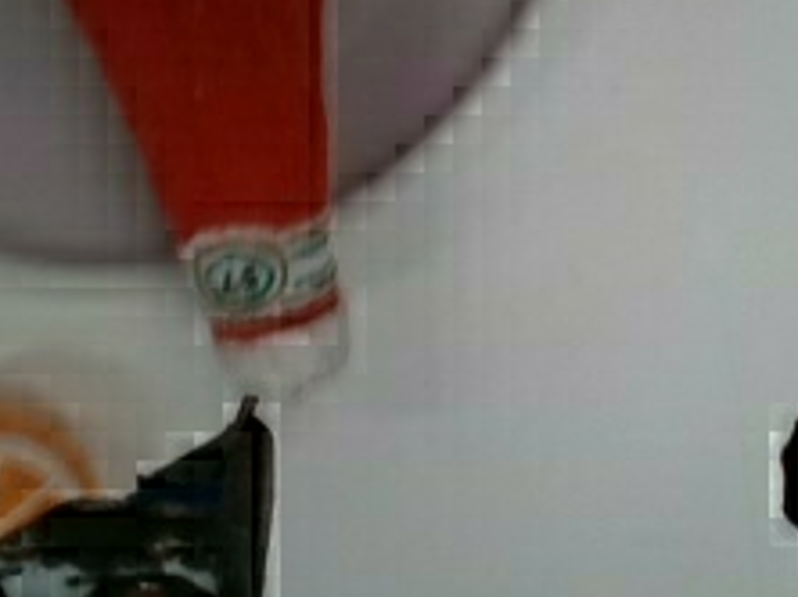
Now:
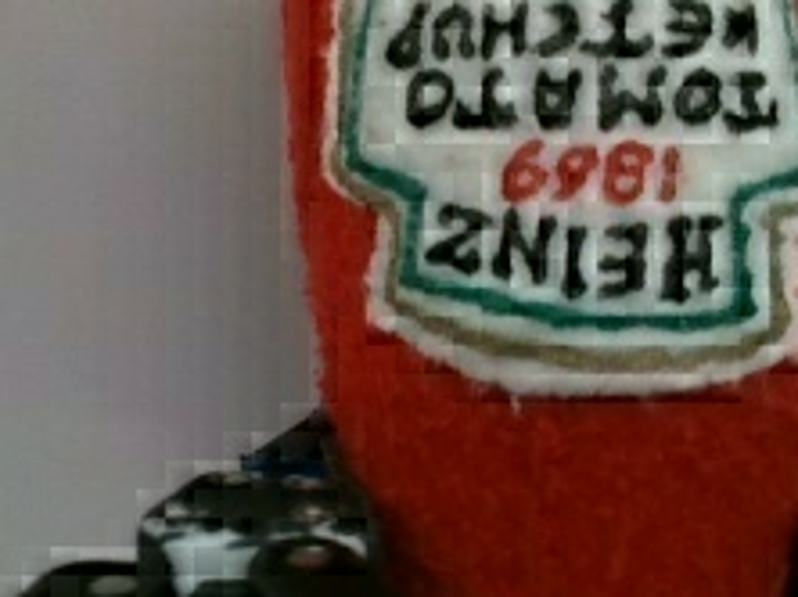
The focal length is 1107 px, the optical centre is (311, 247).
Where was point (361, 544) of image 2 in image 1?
on the gripper
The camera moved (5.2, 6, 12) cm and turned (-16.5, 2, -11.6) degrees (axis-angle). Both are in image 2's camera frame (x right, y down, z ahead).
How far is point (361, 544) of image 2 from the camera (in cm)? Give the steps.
Same point in image 1: it moves with the camera, so can't triangulate
Estimated depth ≈ 11.4 cm
